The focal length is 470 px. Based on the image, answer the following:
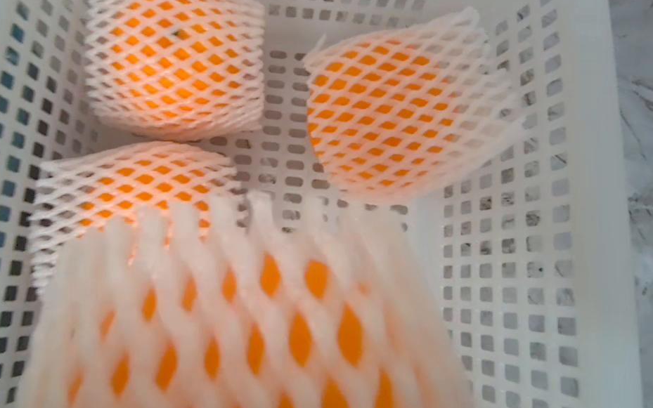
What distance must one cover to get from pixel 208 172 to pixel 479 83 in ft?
0.439

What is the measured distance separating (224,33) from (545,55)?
14.8 centimetres

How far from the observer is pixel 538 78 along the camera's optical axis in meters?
0.233

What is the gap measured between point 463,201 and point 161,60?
172 millimetres

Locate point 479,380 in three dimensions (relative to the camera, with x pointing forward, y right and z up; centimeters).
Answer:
(24.6, 7.1, -7.8)

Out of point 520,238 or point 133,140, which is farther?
point 133,140

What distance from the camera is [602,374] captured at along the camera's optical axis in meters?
0.192

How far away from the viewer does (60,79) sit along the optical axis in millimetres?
212

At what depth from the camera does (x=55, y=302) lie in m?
0.070

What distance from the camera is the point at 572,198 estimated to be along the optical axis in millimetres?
211

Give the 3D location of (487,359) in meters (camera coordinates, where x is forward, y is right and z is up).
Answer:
(0.243, 0.073, -0.068)

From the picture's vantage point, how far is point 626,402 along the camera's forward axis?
0.188 metres

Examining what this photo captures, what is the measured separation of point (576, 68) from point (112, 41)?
206 millimetres

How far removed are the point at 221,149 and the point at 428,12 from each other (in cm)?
14.2

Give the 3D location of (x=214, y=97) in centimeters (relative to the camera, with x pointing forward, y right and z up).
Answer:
(22.6, -5.6, 4.9)

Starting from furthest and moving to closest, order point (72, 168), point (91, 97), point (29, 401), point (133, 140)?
point (133, 140), point (91, 97), point (72, 168), point (29, 401)

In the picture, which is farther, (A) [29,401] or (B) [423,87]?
(B) [423,87]

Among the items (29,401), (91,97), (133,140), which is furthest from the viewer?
(133,140)

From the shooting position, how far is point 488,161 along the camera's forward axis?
25.9 cm

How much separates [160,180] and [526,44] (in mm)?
182

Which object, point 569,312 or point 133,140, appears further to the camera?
point 133,140

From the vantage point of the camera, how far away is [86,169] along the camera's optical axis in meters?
0.197

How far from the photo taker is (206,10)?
221 mm
